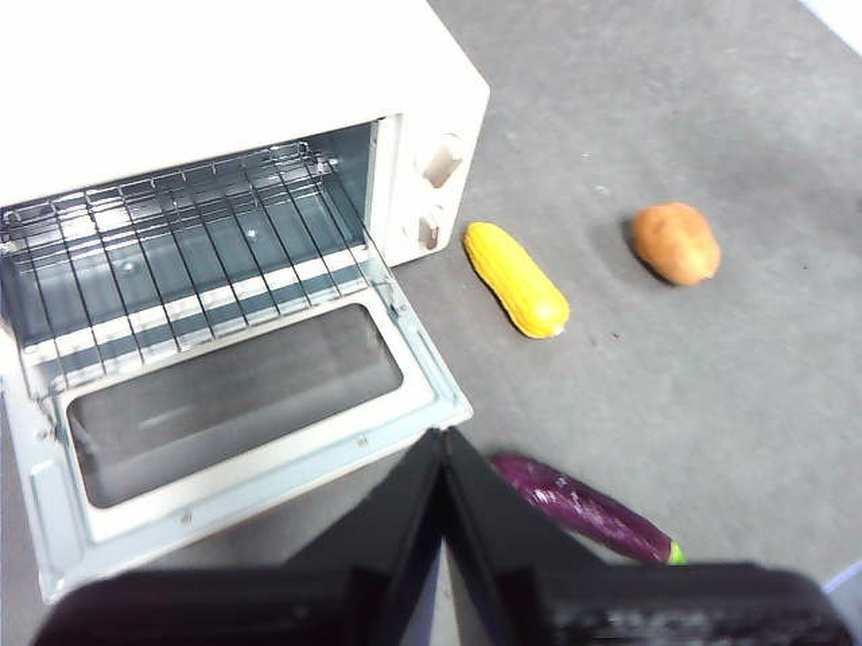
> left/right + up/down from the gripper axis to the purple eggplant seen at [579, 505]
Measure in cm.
To line the gripper up with the purple eggplant seen at [579, 505] in its own frame, it should move 9.8 cm right and 20.6 cm down.
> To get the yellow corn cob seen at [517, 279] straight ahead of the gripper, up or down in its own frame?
In the tool frame, the vertical direction toward the yellow corn cob seen at [517, 279] is down.
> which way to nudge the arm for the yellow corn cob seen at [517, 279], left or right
Right, as far as I can tell.
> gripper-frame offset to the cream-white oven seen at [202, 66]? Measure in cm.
Move 14.5 cm left, 8.7 cm up and 29.7 cm forward.
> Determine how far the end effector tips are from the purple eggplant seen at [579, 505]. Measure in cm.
Estimated at 34.8 cm.
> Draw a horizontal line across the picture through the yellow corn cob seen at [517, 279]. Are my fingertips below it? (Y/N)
Y.
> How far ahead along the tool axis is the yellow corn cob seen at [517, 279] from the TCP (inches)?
About 16.1 in along the axis.
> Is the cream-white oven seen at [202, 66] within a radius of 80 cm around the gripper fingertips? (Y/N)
Y.
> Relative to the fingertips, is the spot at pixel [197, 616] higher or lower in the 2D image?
In the 2D image, the spot at pixel [197, 616] appears lower than the fingertips.
